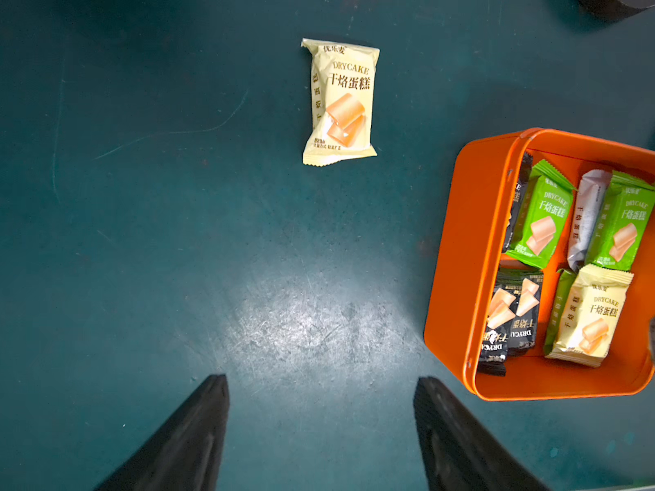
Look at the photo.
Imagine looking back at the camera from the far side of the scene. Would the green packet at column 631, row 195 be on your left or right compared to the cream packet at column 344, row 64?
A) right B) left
B)
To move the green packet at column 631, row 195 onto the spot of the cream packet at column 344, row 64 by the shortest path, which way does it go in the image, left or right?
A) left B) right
A)
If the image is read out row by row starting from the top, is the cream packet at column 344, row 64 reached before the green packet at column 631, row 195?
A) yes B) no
A)
